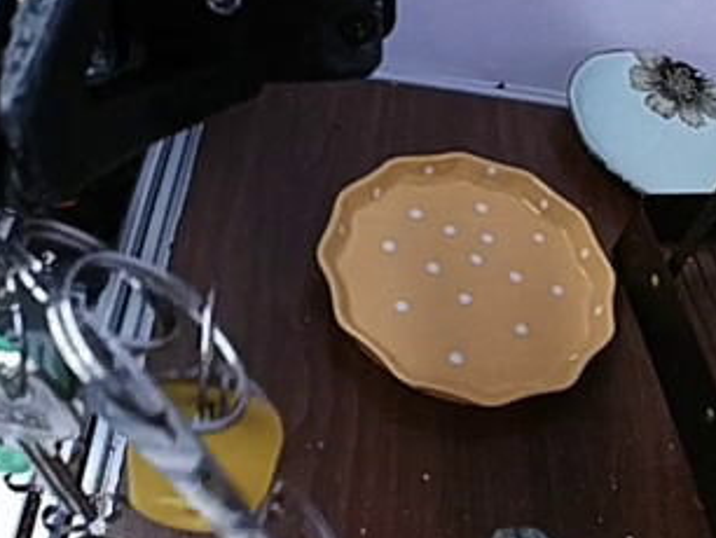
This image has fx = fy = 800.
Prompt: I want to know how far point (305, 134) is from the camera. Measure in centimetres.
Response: approximately 58.2 centimetres

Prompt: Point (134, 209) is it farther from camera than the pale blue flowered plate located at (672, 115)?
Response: no

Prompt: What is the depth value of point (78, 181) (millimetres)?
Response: approximately 93 millimetres

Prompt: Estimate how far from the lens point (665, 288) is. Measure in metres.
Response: approximately 0.463 metres

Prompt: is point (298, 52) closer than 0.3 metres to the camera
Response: yes

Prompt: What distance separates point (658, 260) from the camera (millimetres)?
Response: approximately 471 millimetres

